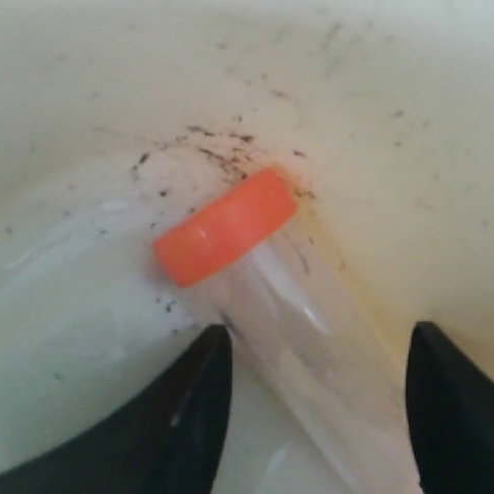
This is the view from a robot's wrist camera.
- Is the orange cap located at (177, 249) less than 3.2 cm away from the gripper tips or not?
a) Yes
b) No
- b
